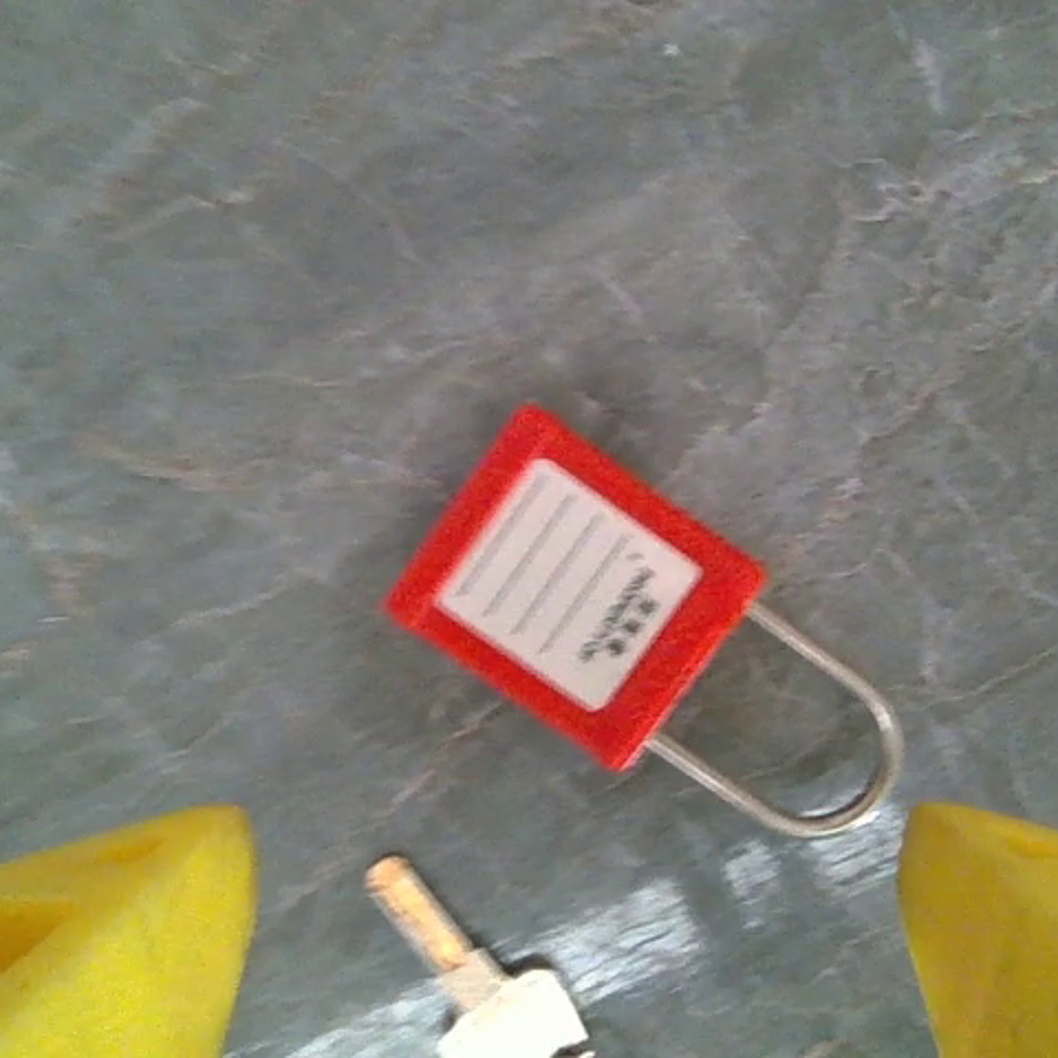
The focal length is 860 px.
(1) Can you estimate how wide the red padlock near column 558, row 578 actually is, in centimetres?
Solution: 3.8
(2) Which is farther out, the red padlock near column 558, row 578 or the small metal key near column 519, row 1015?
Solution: small metal key
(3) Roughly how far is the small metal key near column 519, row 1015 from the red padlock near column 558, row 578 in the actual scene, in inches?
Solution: 3.3
